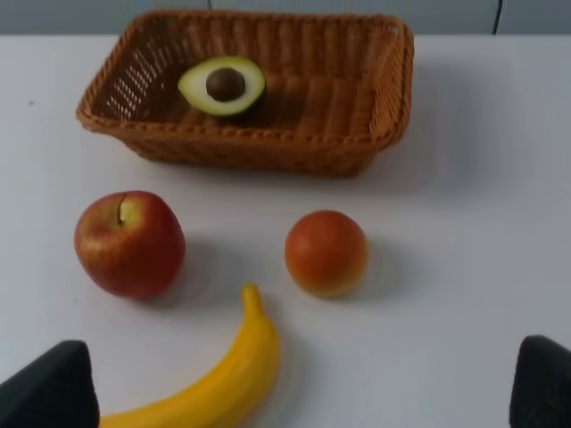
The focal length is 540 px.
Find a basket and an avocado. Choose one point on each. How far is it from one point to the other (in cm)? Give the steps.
Basket: at (356, 106), depth ≈ 56.7 cm
Avocado: at (223, 86), depth ≈ 53.9 cm
Offset across the image ≈ 13.6 cm
Depth offset = 56.7 − 53.9 = 2.8 cm
Straight-line distance = √(offset across the image² + depth offset²) = √(13.6² + 2.8²) = 13.9 cm
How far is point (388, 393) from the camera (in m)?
0.380
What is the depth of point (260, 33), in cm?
60.0
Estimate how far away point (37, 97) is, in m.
0.624
